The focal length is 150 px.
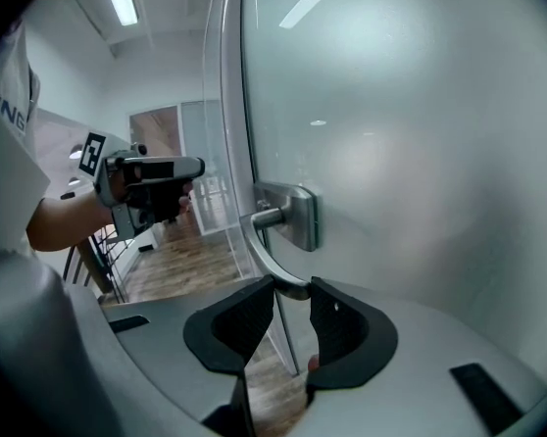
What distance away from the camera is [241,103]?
0.246 m

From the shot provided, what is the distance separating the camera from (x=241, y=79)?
9.01 inches

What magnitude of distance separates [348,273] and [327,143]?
0.142m

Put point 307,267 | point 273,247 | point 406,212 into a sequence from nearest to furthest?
1. point 406,212
2. point 307,267
3. point 273,247

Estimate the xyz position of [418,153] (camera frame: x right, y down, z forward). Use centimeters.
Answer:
(8.8, -3.9, 6.1)

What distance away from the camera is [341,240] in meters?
0.146

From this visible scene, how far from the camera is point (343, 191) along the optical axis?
0.127 meters

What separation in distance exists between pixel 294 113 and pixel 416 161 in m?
0.144

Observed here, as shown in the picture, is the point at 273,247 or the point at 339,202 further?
the point at 273,247

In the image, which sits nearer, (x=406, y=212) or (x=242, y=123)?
(x=406, y=212)

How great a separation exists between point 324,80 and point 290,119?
0.067 m

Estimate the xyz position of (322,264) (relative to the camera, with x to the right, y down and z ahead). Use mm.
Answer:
(64, 62, 187)

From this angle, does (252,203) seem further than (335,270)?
Yes

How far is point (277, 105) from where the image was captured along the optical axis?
0.177 metres

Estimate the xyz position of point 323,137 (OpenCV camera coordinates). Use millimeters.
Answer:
(48, -80, 129)

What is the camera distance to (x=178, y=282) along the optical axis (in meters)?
1.961

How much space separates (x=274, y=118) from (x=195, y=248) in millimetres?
2836

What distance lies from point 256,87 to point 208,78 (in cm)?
296.1

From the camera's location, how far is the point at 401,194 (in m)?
0.080

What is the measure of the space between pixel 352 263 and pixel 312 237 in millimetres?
57

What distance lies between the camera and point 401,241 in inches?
3.46

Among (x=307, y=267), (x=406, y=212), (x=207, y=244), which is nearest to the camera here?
(x=406, y=212)

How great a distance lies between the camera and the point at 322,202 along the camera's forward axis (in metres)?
0.158
